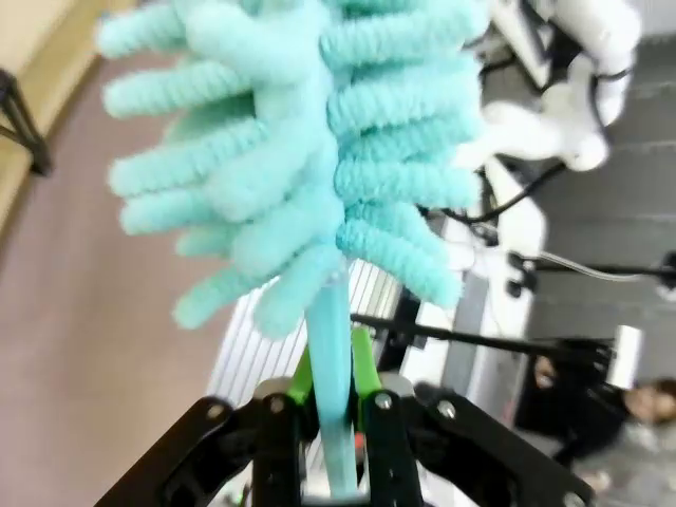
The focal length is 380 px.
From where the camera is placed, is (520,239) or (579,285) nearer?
(520,239)

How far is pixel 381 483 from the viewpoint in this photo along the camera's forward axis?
0.078 m

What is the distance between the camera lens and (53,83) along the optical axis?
0.345 metres

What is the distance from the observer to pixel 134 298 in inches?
22.25

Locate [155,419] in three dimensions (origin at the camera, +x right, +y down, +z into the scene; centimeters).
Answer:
(-32.2, 28.1, 57.9)

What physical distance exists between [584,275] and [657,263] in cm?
57.7

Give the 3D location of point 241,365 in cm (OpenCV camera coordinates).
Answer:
(-22.2, 24.1, 82.7)

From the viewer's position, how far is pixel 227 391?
80.8 cm

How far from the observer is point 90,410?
51.0cm

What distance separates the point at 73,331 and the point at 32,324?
7.4 centimetres

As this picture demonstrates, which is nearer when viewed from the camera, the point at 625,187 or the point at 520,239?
the point at 520,239

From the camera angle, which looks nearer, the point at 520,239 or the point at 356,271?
the point at 356,271

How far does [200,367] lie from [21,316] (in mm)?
328

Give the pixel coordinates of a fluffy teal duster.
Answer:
(306, 137)

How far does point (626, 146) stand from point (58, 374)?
3.377 meters

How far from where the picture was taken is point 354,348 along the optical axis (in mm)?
132

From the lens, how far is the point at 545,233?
2626mm

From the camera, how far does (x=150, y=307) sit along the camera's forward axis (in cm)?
58.2
